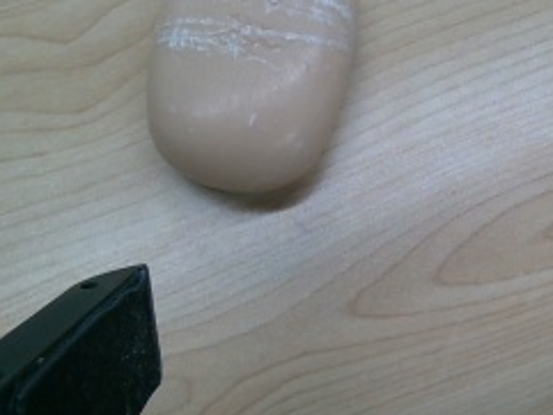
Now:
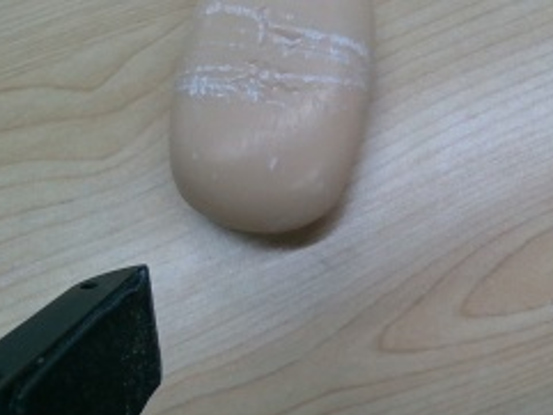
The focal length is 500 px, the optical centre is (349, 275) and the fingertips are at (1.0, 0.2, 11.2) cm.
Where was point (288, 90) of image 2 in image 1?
[269, 47]
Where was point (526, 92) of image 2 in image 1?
[507, 67]
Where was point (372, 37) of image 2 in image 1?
[357, 4]
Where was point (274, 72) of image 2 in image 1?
[256, 27]
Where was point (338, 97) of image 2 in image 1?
[320, 57]
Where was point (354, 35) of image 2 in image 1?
out of view
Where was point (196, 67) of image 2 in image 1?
[176, 19]
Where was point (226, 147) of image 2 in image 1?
[204, 102]
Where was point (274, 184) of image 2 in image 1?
[253, 142]
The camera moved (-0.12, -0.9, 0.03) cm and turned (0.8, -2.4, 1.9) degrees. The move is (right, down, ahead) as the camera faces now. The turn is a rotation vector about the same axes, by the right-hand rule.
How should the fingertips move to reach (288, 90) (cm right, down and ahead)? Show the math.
In image 1: (269, 47)
Lens distortion: small
Without the rotation = (269, 47) rotated by (-0.8, 2.4, -1.9) degrees = (283, 59)
Disparity in y = 59 - 90 = -31 px
Pixels from centre = 59 - 275 = -216 px
Depth = (focal length * move down - pixels from centre * move ahead) / disparity = (500 * (-0.9) - (-216) * 0.03) / (-31) = (-450 - (-6.48)) / (-31) = -443.52 / (-31) = 14.3 cm
Right of the camera = (x - centre x) * depth / focal length = (288 - 349) * 14.3 / 500 = -1.7 cm
Down from the camera = (y - centre y) * depth / focal length = (90 - 275) * 14.3 / 500 = -5.3 cm
Offset = (right, down, depth) - fingertips = (-1.7, -5.3, 14.3) - (1.0, 0.2, 11.2) = (-2.7, -5.5, 3.1) cm
Between the fingers? no
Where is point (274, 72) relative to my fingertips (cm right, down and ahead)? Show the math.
In image 1: (256, 27)
Lens distortion: small
Without the rotation = (256, 27) rotated by (-0.8, 2.4, -1.9) degrees = (270, 40)
Disparity in y = 40 - 72 = -32 px
Pixels from centre = 40 - 275 = -235 px
Depth = (focal length * move down - pixels from centre * move ahead) / disparity = (500 * (-0.9) - (-235) * 0.03) / (-32) = (-450 - (-7.05)) / (-32) = -442.95 / (-32) = 13.8 cm
Right of the camera = (x - centre x) * depth / focal length = (274 - 349) * 13.8 / 500 = -2.1 cm
Down from the camera = (y - centre y) * depth / focal length = (72 - 275) * 13.8 / 500 = -5.6 cm
Offset = (right, down, depth) - fingertips = (-2.1, -5.6, 13.8) - (1.0, 0.2, 11.2) = (-3.1, -5.8, 2.6) cm
Between the fingers? no
